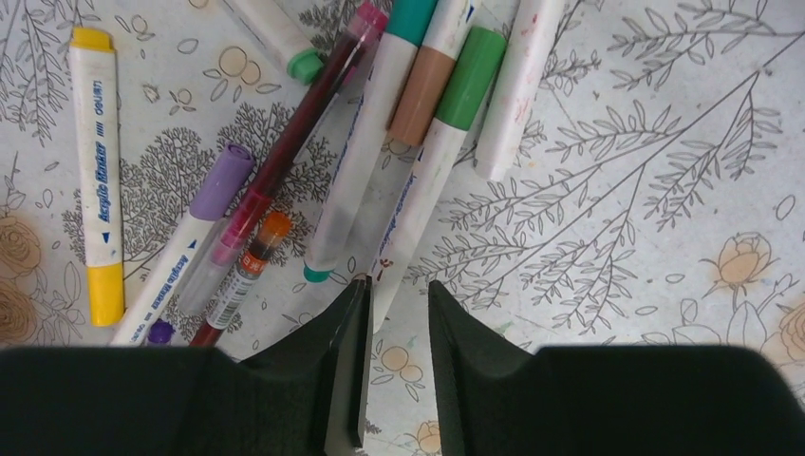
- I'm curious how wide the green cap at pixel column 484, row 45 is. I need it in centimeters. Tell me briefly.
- The green cap at pixel column 484, row 45: about 1.2 centimeters.
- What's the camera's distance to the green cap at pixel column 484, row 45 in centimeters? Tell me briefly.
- I'd say 12.6 centimeters.
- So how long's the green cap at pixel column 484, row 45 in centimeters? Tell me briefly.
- It comes to about 3.1 centimeters.
